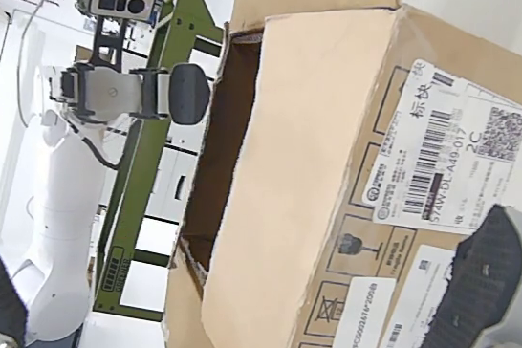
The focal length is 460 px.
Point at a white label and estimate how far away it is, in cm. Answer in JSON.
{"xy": [465, 150], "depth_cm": 24.1}
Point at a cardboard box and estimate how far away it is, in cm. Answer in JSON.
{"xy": [366, 129], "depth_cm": 22.2}
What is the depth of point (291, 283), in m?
0.256
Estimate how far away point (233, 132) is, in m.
0.502
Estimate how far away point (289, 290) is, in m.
0.257
